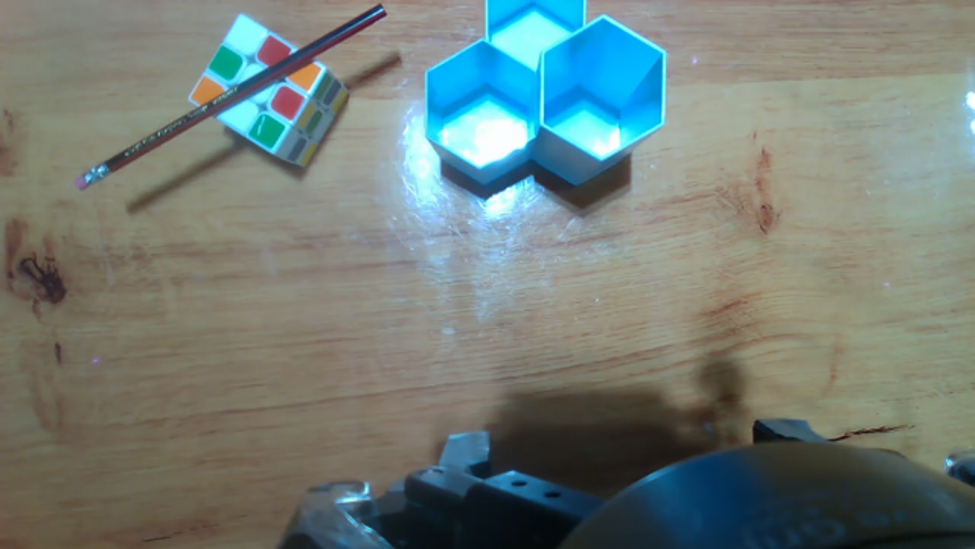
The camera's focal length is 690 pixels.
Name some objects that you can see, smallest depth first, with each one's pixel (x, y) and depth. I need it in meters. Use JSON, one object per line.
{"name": "rubik's cube", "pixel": [288, 119], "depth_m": 0.368}
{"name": "blue hexagonal container", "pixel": [559, 92], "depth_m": 0.397}

